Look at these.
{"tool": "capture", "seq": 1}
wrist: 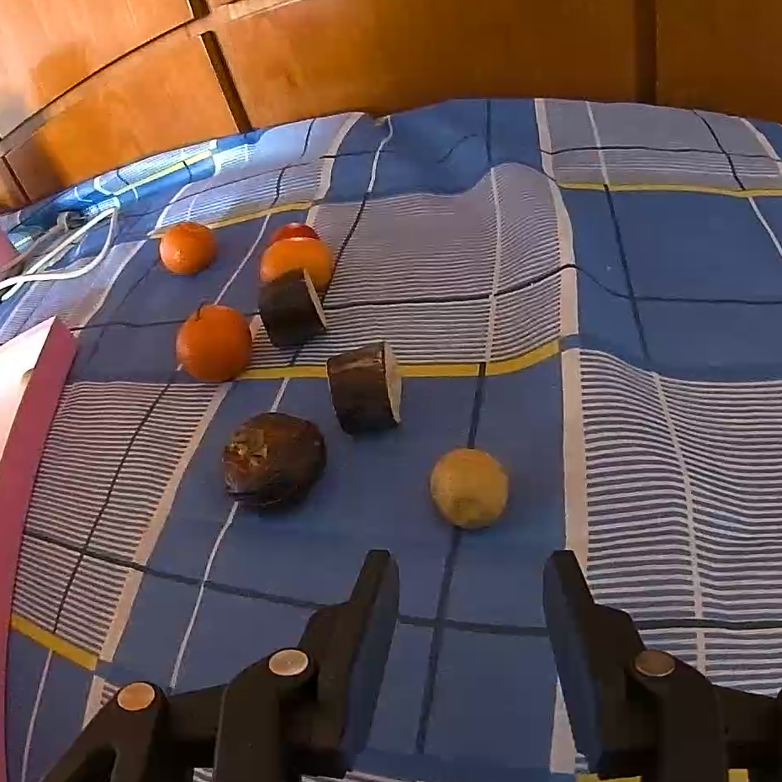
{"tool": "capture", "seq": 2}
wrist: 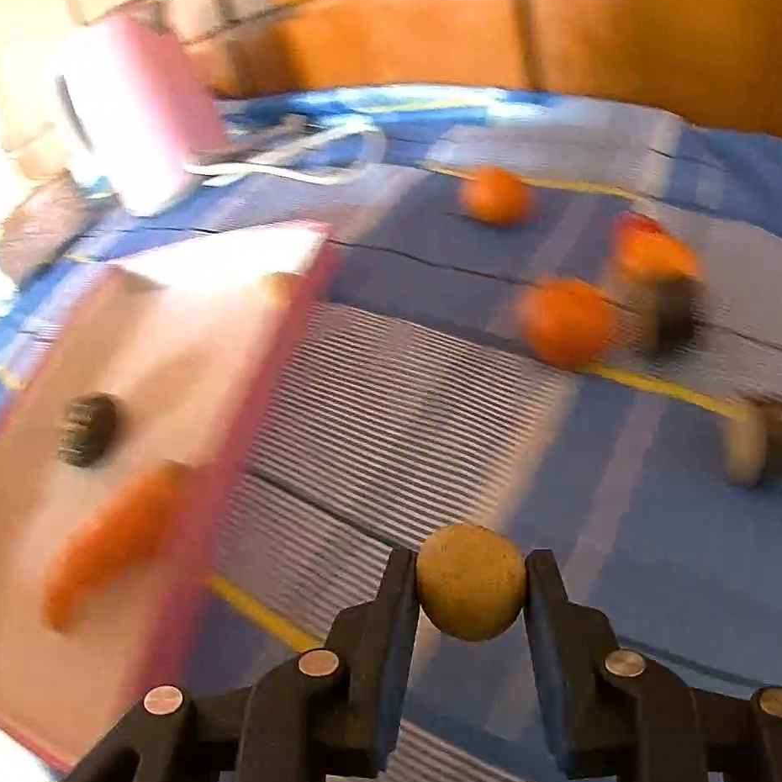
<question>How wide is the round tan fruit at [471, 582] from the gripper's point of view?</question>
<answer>22 mm.</answer>
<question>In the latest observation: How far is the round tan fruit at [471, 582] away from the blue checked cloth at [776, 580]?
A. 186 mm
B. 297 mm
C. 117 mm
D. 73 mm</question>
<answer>C. 117 mm</answer>
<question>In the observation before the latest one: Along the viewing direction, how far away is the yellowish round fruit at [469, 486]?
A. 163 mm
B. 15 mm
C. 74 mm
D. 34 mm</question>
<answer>A. 163 mm</answer>
